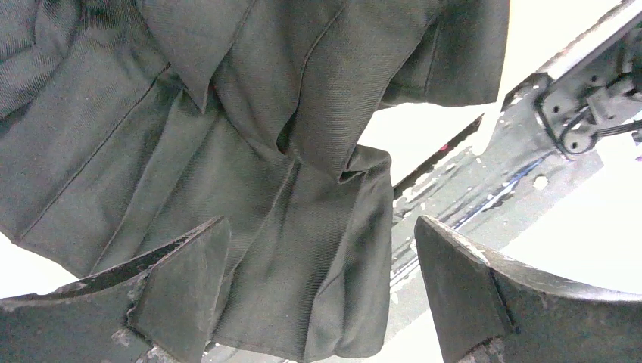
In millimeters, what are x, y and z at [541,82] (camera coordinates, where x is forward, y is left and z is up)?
(275, -183, 85)

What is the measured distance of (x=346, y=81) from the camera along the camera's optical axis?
0.16 m

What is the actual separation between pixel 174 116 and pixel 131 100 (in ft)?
0.11

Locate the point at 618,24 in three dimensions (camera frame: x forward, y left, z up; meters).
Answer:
(0.271, -0.244, 0.132)

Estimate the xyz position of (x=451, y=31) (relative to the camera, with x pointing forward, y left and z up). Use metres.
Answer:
(0.153, -0.059, 0.071)

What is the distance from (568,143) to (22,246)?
437 millimetres

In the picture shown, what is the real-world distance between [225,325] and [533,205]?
299 millimetres

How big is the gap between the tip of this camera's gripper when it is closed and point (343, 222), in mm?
111

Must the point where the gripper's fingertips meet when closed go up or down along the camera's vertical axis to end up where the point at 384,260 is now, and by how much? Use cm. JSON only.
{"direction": "down", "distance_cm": 5.0}

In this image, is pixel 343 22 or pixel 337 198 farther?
pixel 337 198

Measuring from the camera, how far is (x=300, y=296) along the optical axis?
28.4 centimetres

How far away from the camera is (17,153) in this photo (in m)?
0.21

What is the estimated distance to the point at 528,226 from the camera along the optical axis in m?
0.31

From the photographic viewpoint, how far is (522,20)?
0.854ft

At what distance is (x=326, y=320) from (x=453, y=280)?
0.20 m

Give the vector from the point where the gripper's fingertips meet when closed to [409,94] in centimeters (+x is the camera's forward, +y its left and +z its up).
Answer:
(3.0, -4.8, 6.7)

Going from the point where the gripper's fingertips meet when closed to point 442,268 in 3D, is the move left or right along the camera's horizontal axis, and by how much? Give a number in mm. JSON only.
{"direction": "right", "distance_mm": 43}

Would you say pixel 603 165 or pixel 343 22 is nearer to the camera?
pixel 343 22

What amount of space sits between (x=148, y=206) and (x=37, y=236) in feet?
0.24

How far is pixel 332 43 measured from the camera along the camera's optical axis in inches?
6.12

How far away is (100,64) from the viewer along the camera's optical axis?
214 mm

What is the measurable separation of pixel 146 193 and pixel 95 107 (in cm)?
6.6

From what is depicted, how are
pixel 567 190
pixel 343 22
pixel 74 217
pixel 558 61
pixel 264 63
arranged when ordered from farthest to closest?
pixel 567 190, pixel 558 61, pixel 74 217, pixel 264 63, pixel 343 22

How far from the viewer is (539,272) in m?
0.09

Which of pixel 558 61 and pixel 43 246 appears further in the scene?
pixel 558 61

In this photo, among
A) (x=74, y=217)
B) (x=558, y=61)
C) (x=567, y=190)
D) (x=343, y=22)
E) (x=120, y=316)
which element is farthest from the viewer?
(x=567, y=190)

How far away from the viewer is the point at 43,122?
0.21m
